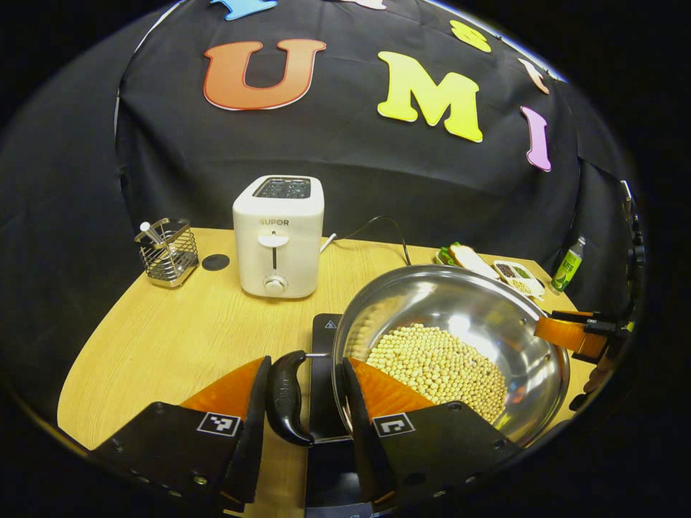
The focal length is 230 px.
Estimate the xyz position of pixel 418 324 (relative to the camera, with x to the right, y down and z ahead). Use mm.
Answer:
(89, 87, 254)

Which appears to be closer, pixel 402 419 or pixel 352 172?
pixel 402 419

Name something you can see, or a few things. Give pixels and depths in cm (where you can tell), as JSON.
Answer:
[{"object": "wooden table", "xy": [178, 339], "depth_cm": 21.6}, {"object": "black induction cooktop", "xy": [324, 345], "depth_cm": 22.2}, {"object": "wire basket", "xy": [168, 252]}, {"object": "steel pot", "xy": [451, 339], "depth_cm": 24.4}, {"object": "white toaster", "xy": [279, 234], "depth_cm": 25.8}]

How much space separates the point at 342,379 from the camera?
121 mm

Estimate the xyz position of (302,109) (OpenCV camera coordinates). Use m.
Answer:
(-0.084, -0.398, 0.426)

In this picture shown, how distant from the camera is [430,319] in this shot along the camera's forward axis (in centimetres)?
26.0

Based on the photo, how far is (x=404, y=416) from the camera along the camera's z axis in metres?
0.07

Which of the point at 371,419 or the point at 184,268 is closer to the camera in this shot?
the point at 371,419

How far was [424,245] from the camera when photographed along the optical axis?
667 millimetres

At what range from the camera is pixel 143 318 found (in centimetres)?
22.0

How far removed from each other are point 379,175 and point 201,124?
0.47m

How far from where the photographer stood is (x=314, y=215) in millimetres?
261

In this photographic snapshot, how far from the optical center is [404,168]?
21.31 inches

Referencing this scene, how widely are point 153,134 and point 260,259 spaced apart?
50.8 cm

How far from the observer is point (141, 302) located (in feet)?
0.79

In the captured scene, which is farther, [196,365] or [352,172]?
[352,172]

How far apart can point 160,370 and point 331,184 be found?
53.8 centimetres

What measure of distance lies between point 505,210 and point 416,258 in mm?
456
